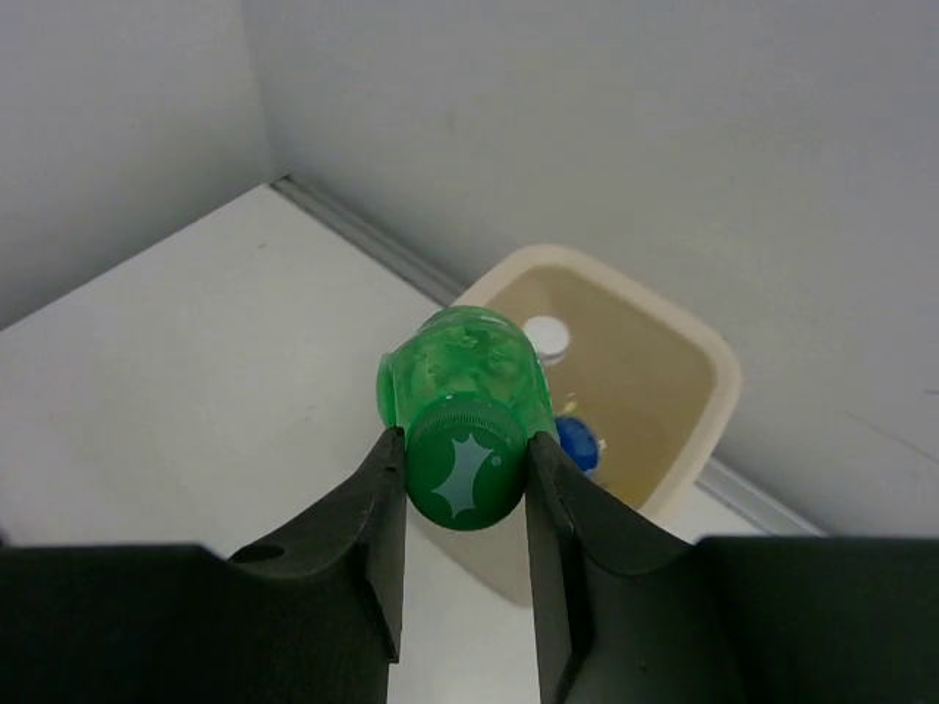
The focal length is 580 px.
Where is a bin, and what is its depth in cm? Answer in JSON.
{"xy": [704, 374], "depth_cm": 42.8}
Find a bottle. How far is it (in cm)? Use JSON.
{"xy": [462, 367], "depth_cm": 15.4}
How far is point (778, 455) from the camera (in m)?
0.656
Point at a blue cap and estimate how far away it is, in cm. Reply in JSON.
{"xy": [580, 440], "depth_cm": 44.8}
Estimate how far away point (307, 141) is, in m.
0.871
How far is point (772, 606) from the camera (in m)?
0.032
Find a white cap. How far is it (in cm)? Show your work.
Position in the image: (546, 338)
Edges: (537, 315), (562, 356)
Span in pixels = √((562 − 537)² + (356 − 315)²) = 48 px
True span ≈ 4.0 cm
Depth = focal length × true span ÷ span in pixels = 580 × 4.0 ÷ 48 = 48.3 cm
